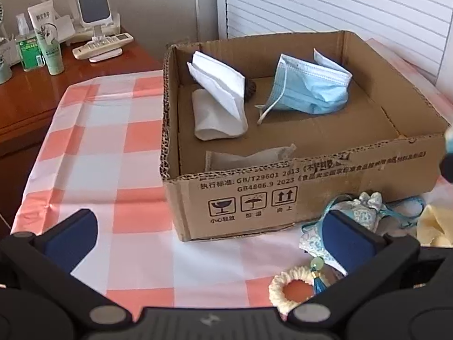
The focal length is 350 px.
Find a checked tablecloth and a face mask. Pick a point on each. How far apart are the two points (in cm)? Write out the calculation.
Checked tablecloth: pixel (102, 144), depth ≈ 39.9 cm
Face mask: pixel (307, 92), depth ≈ 38.4 cm
Gap in the image plane ≈ 24.6 cm
Depth gap = 39.9 - 38.4 = 1.5 cm
Distance = √(gap in the image plane² + depth gap²) = √(24.6² + 1.5²) = 24.6 cm
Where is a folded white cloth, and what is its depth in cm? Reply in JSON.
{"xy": [219, 109], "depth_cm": 37.9}
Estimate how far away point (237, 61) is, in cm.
46.3
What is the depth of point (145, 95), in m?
0.482
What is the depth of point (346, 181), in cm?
26.2
